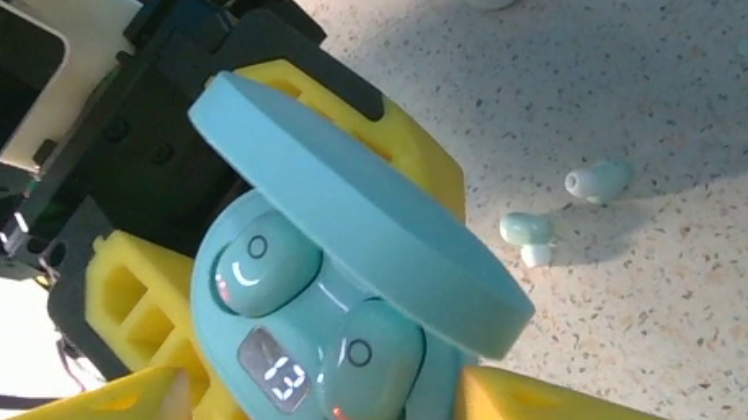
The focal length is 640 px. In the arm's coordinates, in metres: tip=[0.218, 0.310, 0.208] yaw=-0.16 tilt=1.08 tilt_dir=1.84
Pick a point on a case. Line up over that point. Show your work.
Case: at (327, 419)
Going straight down, the gripper lands at: (345, 403)
Offset right in the image ≈ -0.007 m
Offset up in the image ≈ -0.001 m
Image right, in the arm's axes = (cos(yaw), sin(yaw)) = (cos(-0.16), sin(-0.16)) = (0.987, -0.159)
Image up, in the arm's axes = (-sin(yaw), cos(yaw)) = (0.159, 0.987)
Move = offset right × image right + offset up × image up = -0.007 × (0.987, -0.159) + (-0.001) × (0.159, 0.987) = (-0.007, 0.000) m
Goal = tip + move = (0.218, 0.310) + (-0.007, 0.000) = (0.211, 0.310) m
Length of the move = √((-0.007)² + 0.000²) = 0.007 m
Lined up already (within 0.02 m)? 0.007 < 0.02, so yes
